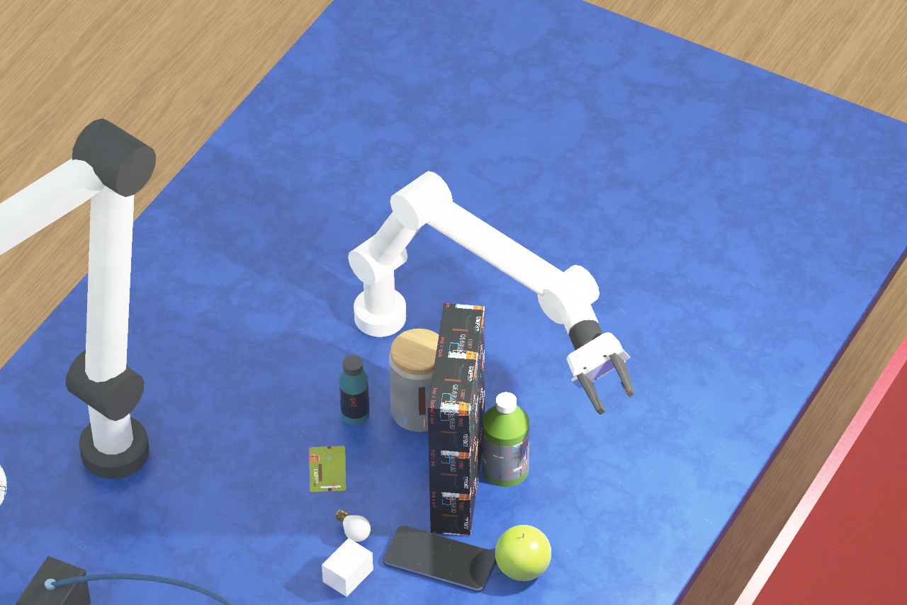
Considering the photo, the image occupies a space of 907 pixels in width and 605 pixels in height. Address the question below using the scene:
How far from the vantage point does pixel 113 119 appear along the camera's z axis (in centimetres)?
593.8

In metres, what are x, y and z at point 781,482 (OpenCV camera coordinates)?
(0.591, 0.325, 5.295)

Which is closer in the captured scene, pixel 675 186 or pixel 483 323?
pixel 483 323

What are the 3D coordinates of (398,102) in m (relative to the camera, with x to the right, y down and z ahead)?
(-0.092, -0.335, 4.931)

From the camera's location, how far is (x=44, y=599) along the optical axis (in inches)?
163.13

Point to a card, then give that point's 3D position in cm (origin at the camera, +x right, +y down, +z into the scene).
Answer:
(327, 469), at (-18.8, 25.0, 440.2)

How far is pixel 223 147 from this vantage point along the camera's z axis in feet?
15.954

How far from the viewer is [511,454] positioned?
14.180ft

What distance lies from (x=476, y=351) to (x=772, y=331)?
61.3 cm

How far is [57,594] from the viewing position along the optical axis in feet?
13.613

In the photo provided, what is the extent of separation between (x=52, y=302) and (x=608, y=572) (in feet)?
5.600

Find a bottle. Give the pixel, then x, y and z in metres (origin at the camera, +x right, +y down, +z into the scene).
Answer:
(353, 391), at (-0.149, 0.133, 4.402)

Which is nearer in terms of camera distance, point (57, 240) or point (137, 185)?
point (137, 185)

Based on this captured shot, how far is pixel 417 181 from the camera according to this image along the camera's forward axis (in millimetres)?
4290

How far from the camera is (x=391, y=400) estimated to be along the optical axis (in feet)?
14.562

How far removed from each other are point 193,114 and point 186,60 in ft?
0.526

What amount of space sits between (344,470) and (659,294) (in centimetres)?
60.2

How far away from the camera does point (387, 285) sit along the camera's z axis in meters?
4.518
